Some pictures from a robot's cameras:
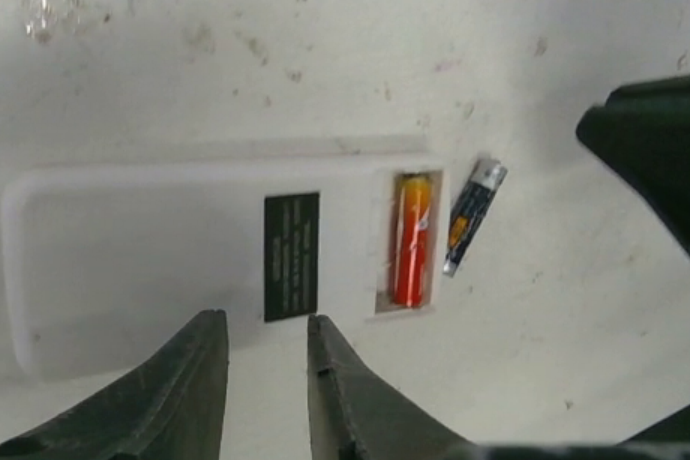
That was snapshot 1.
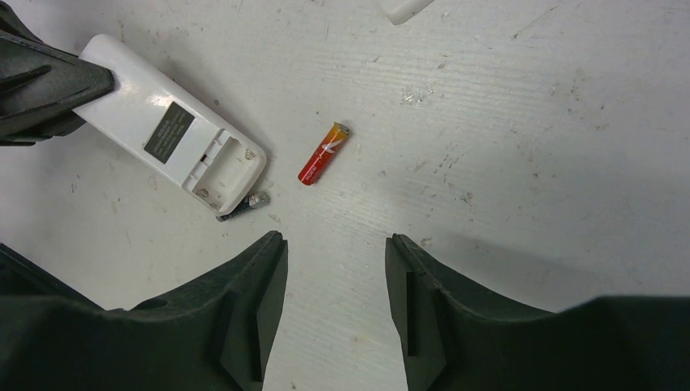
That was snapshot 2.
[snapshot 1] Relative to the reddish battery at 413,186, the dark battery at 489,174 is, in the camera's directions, 3 cm right, 1 cm up and 2 cm forward.
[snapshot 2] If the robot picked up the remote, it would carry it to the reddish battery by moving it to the right in the frame.
